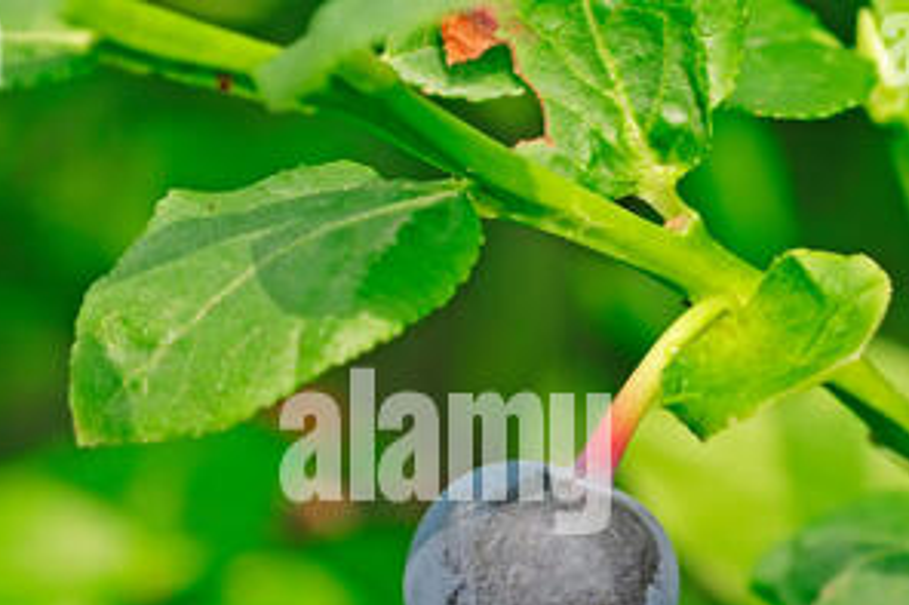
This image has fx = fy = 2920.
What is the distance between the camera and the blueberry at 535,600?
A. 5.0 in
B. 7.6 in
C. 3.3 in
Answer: C. 3.3 in
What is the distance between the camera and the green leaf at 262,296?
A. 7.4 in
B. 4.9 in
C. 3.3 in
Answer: C. 3.3 in
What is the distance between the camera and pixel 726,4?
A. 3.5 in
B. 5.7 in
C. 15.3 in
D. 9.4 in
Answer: A. 3.5 in
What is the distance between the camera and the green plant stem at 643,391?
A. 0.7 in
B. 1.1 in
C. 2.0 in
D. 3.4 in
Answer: D. 3.4 in
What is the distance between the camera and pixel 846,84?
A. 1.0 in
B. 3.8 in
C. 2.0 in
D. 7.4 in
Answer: B. 3.8 in
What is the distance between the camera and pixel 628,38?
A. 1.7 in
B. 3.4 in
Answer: B. 3.4 in
